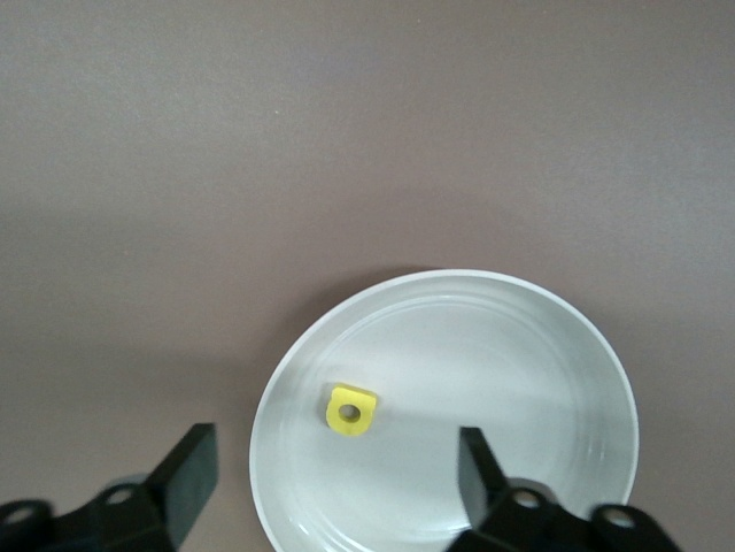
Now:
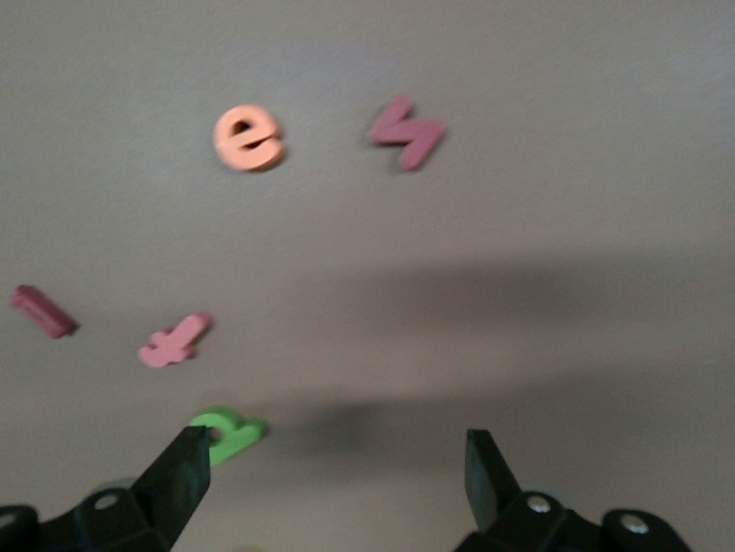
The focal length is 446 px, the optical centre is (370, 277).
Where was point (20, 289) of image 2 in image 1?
out of view
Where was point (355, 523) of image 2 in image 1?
out of view
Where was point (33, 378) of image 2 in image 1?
out of view
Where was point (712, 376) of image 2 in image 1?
hidden
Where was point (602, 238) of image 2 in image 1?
[75, 355]
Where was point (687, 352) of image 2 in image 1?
[133, 461]
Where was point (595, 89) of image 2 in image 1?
[85, 238]
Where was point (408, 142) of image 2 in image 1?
out of view
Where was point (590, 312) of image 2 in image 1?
[58, 410]
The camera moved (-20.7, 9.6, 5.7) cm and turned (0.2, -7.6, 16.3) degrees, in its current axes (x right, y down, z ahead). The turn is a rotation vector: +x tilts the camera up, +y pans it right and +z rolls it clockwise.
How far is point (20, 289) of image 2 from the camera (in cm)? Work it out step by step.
In image 1: out of view, so can't triangulate
Estimated depth ≈ 20.1 cm
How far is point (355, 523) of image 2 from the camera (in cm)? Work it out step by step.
In image 1: out of view, so can't triangulate
Estimated depth ≈ 21.8 cm
